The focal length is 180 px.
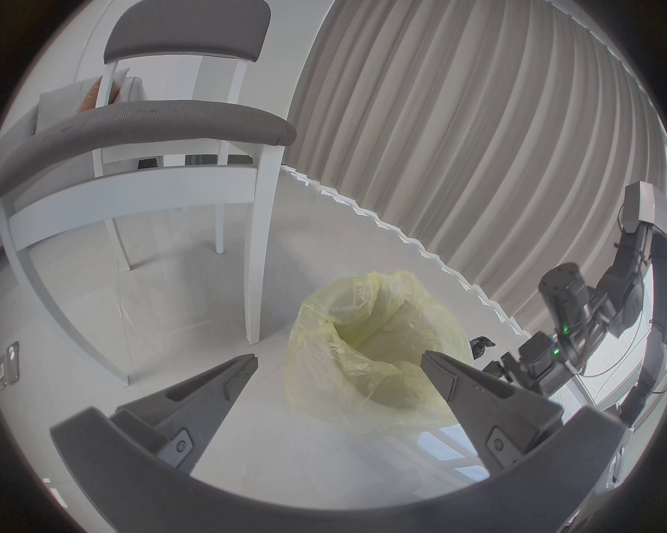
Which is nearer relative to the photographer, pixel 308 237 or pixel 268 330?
pixel 268 330

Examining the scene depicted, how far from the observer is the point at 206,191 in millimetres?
151

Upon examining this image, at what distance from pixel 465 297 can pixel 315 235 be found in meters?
0.98

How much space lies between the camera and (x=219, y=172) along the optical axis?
147 mm

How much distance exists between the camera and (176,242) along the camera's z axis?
54.2cm

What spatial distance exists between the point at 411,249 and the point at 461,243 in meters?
0.35

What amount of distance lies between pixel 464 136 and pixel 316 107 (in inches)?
52.01

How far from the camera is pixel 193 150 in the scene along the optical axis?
1.10m

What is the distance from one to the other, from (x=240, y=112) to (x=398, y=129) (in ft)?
4.53

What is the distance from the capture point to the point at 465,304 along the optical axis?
894 millimetres

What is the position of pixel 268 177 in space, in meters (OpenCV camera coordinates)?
(-0.073, -0.099, 0.181)

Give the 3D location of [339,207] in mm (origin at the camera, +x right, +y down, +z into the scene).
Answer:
(36, -464, 1374)

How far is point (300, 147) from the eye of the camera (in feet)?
5.40

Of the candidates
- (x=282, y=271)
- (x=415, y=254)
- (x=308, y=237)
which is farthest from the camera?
(x=415, y=254)

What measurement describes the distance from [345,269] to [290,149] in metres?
1.69

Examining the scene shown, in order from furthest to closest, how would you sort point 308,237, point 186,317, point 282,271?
1. point 308,237
2. point 282,271
3. point 186,317

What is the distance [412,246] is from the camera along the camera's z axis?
1.27 m

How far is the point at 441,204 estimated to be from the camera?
1.10 m

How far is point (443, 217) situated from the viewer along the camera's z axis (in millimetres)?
1087

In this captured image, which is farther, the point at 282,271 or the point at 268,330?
the point at 282,271

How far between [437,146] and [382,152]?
400mm

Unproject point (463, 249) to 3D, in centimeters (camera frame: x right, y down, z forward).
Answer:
(86.9, -11.9, 105.3)

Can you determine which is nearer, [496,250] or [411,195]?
[496,250]
